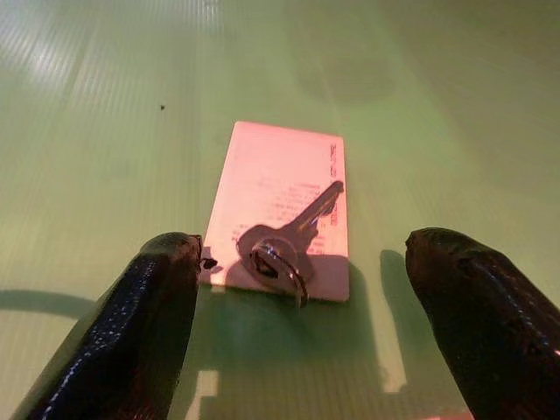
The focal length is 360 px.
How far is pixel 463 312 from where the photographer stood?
76 mm

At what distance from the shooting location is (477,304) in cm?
7.1

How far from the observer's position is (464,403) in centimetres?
10.4

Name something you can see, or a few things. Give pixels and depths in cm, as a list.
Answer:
- pale card [284, 205]: 13.1 cm

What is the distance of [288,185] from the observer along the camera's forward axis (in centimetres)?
13.7

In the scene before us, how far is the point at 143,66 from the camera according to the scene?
17.7 centimetres

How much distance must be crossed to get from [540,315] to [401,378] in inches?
2.17

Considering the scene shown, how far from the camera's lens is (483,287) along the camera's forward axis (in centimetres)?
6.9

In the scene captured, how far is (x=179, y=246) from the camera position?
8.5cm

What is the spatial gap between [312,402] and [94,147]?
12.2 cm

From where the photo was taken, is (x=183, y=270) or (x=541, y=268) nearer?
(x=183, y=270)

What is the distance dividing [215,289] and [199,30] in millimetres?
157

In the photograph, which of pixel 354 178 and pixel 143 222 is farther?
pixel 354 178

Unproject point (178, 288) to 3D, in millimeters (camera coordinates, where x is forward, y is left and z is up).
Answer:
(79, 23, -18)

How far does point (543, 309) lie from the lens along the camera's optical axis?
6.2 cm

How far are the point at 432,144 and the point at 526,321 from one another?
0.122 meters

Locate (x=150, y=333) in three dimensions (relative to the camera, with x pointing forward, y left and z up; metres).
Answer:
(0.064, 0.023, -0.023)

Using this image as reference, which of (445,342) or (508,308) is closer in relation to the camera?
(508,308)
